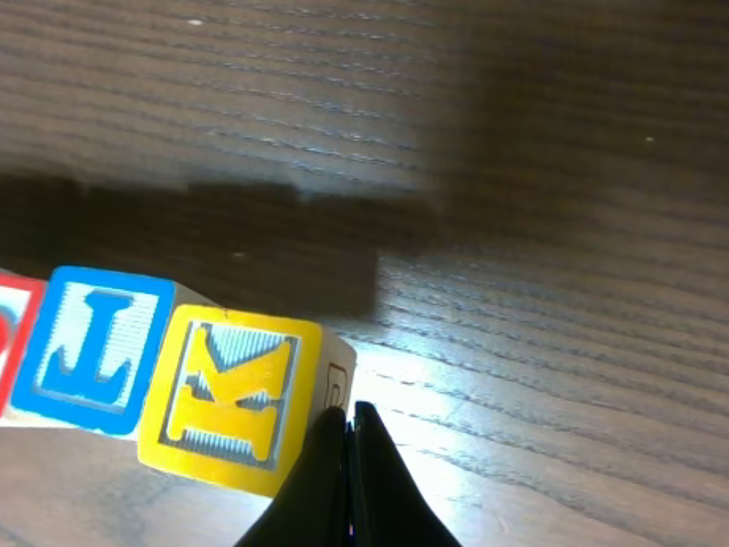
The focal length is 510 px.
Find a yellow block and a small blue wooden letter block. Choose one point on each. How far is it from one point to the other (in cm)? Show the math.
Yellow block: at (242, 386), depth ≈ 8.6 cm
Small blue wooden letter block: at (84, 373), depth ≈ 9.4 cm
Gap across the image ≈ 3.1 cm
Depth gap = 9.4 − 8.6 = 0.8 cm
Total distance = √(gap across the image² + depth gap²) = √(3.1² + 0.8²) = 3.2 cm
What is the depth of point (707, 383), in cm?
11.6
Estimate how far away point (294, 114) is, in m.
0.12
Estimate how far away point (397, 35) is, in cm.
11.3
